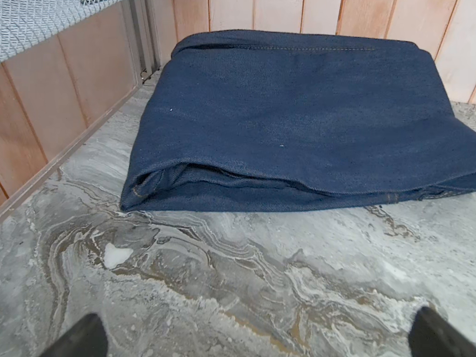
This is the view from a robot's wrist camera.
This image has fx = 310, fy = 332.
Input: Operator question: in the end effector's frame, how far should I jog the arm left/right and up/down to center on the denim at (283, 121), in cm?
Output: right by 2.5; down by 3.1
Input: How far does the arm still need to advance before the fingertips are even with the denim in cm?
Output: 22.3
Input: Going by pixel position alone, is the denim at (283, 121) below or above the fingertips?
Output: above
